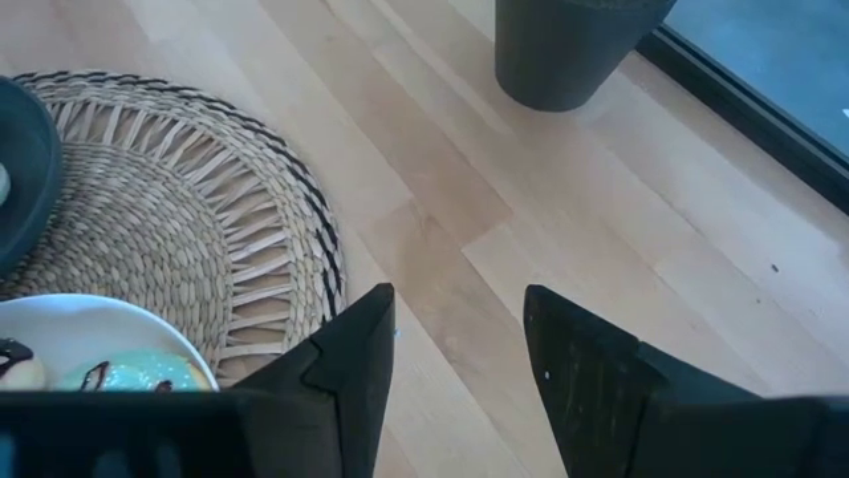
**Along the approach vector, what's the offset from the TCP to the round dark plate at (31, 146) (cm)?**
About 17.4 cm

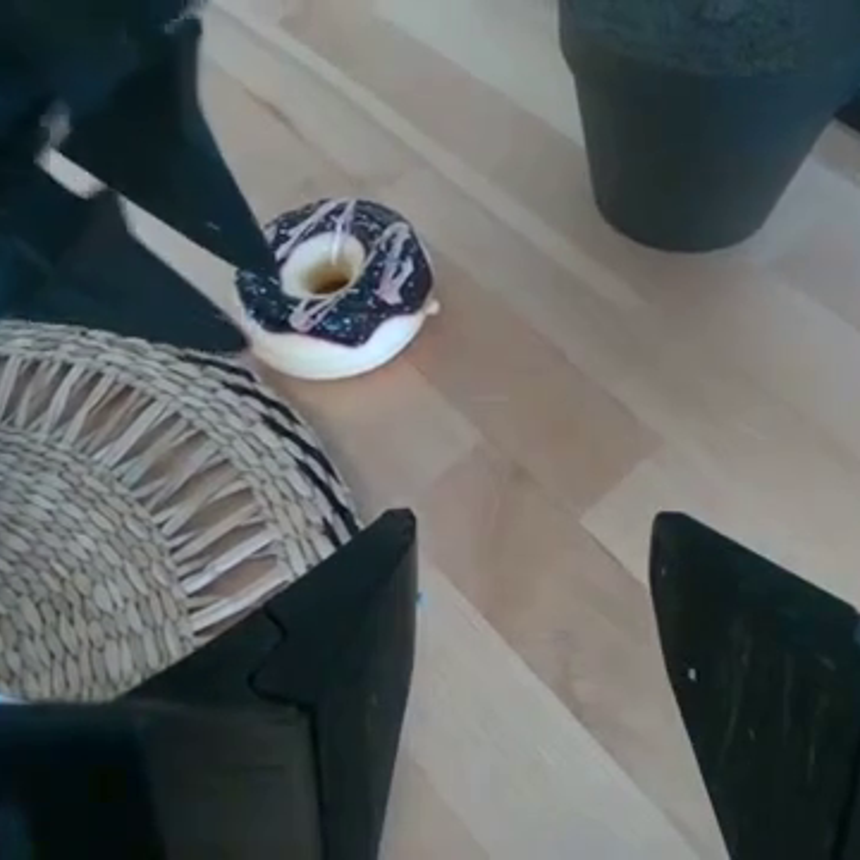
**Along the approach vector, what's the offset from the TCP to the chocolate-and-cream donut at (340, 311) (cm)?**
About 19.3 cm

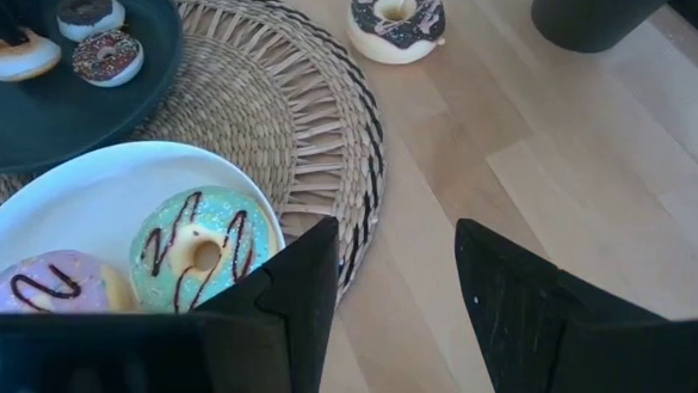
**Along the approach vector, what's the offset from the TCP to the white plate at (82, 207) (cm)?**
About 13.4 cm

